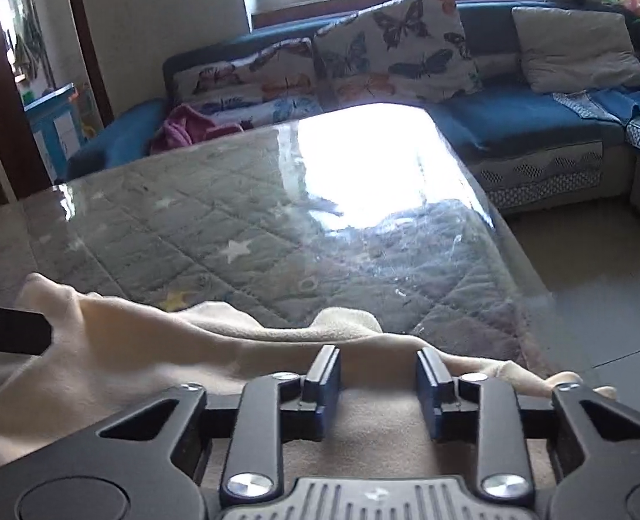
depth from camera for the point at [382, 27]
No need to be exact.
154 centimetres

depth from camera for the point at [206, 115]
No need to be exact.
158 centimetres

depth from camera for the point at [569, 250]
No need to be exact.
118 centimetres

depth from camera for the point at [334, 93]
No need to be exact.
164 centimetres

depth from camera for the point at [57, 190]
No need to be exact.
54 centimetres

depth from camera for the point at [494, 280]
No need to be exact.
21 centimetres

